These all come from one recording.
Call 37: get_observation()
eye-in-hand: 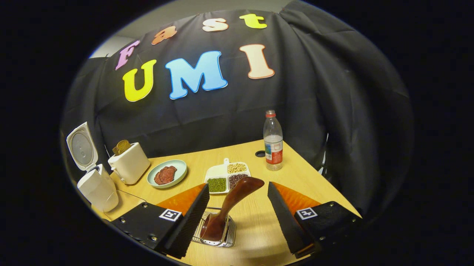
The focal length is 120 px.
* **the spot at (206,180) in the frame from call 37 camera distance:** 35 cm
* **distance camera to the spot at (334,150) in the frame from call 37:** 46 cm
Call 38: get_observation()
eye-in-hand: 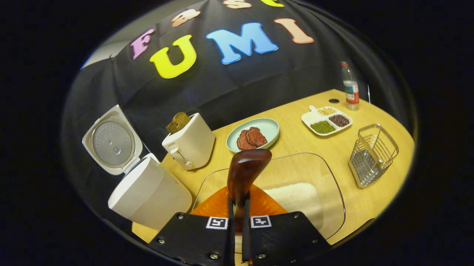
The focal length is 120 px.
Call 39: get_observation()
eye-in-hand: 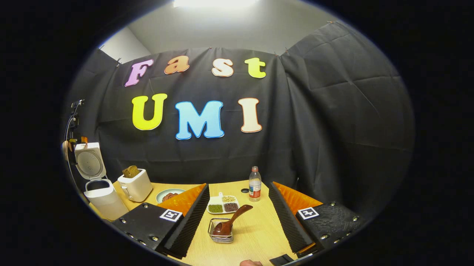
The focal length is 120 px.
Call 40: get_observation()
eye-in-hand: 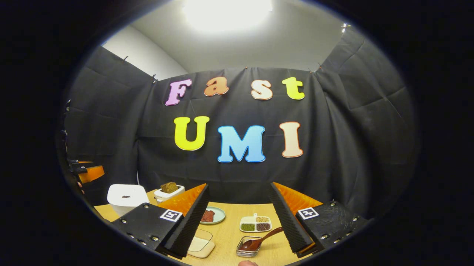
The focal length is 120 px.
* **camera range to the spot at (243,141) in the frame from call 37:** 70 cm
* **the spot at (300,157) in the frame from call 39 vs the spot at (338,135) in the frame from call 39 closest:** The spot at (338,135) in the frame from call 39
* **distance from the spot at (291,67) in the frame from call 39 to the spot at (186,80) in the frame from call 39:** 95 cm
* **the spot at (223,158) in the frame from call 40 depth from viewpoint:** 84 cm
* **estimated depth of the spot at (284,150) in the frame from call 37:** 47 cm
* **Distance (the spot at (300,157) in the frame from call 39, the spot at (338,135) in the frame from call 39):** 31 cm
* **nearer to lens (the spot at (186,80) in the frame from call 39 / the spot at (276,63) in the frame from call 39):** The spot at (186,80) in the frame from call 39
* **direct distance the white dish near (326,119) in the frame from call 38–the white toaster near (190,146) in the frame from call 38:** 47 cm
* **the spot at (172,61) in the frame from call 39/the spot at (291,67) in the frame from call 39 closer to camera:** The spot at (172,61) in the frame from call 39
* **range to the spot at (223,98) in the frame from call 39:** 84 cm
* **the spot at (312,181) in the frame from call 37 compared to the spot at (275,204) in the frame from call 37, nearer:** The spot at (275,204) in the frame from call 37
